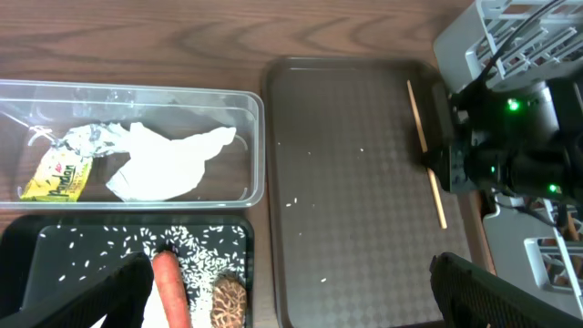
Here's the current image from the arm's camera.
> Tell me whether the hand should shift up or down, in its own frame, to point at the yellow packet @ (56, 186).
down
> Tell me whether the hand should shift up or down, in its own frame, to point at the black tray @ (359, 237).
down
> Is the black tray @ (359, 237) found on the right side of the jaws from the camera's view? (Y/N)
Y
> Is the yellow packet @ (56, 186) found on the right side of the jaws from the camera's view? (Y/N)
N
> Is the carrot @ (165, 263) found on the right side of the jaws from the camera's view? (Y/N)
N
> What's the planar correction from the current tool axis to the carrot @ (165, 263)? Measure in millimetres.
148mm left and 180mm down
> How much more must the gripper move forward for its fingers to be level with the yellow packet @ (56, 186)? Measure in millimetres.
209mm
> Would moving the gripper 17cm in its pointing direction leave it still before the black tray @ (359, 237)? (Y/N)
Y
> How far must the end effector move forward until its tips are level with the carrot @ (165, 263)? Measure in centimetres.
18.3cm
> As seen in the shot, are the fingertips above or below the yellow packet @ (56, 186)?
below
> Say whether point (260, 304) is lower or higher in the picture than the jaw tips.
lower
